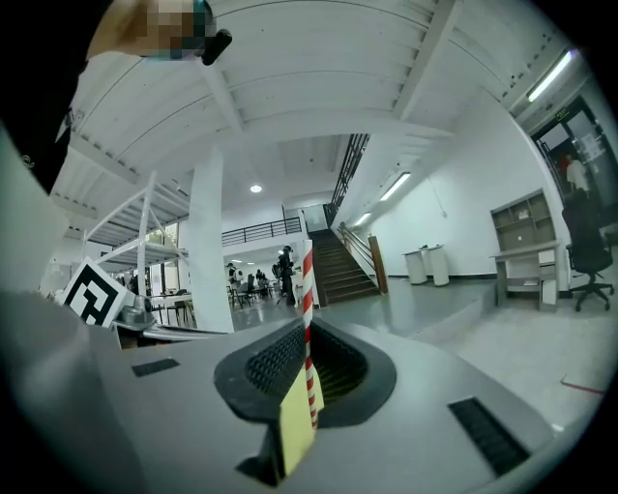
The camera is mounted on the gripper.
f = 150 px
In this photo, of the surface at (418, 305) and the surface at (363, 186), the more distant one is the surface at (363, 186).
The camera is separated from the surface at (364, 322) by 1.80 m.
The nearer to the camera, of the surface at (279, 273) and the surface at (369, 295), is the surface at (369, 295).
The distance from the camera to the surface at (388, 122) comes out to 1.40 m.
